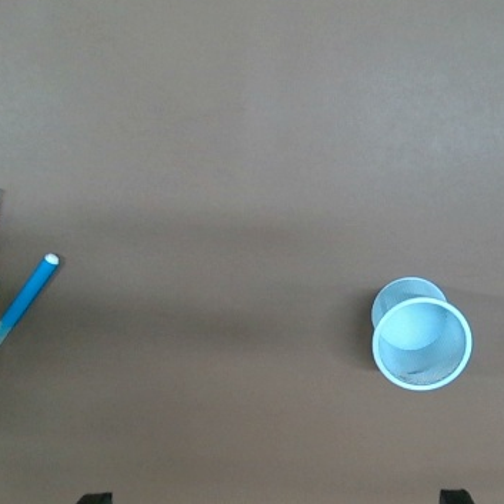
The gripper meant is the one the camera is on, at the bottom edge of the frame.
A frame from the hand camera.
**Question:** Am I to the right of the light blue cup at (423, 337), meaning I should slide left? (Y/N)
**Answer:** N.

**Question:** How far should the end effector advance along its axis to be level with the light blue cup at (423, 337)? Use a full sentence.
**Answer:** In the pointing direction, the distance still to close between the jaws and the light blue cup at (423, 337) is 42.2 cm.

